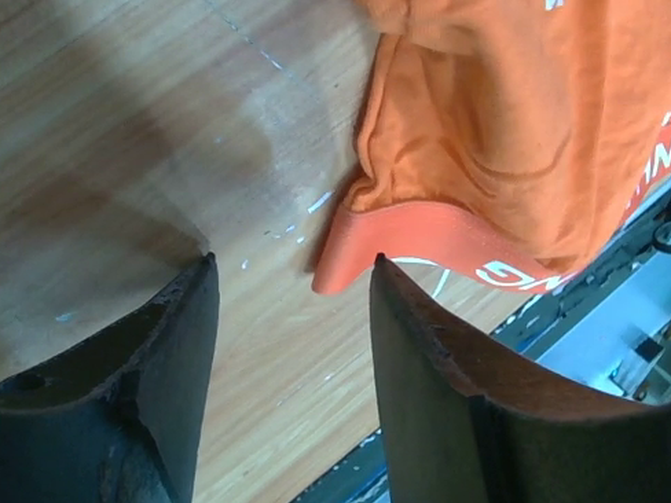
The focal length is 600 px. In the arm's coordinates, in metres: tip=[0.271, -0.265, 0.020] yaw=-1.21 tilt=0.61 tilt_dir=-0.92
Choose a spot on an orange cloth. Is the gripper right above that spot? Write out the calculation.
Orange cloth: at (609, 3)
Spot straight below the gripper: (264, 236)
Error right in the picture ≈ 0.088 m
Error up in the picture ≈ 0.053 m
Picture right, in the arm's axes = (cos(yaw), sin(yaw)) = (cos(-1.21), sin(-1.21)) = (0.353, -0.936)
Picture up, in the arm's axes = (-sin(yaw), cos(yaw)) = (0.936, 0.353)
Move = error right × picture right + error up × picture up = 0.088 × (0.353, -0.936) + 0.053 × (0.936, 0.353) = (0.081, -0.064) m
Goal = tip + move = (0.271, -0.265) + (0.081, -0.064) = (0.352, -0.329) m
Distance to move = √(0.081² + (-0.064)²) = 0.103 m
Lined up (within 0.02 m)? 0.103 ≥ 0.02, so no
